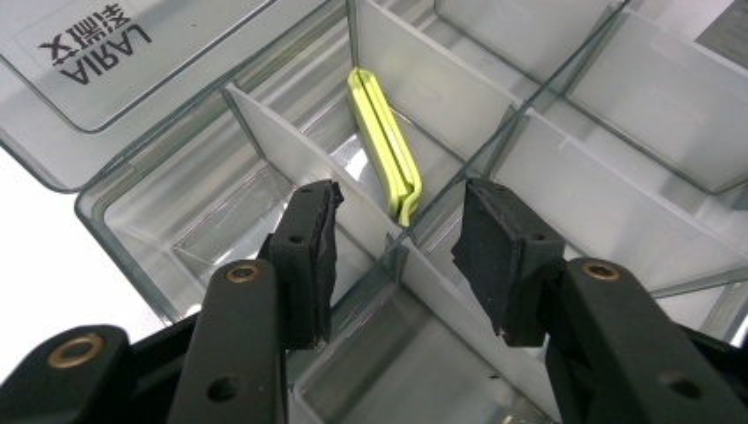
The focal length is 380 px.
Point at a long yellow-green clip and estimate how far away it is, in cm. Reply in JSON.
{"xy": [390, 156], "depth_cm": 12.6}
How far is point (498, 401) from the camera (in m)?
0.11
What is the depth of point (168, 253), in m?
0.13
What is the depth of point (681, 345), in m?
0.05
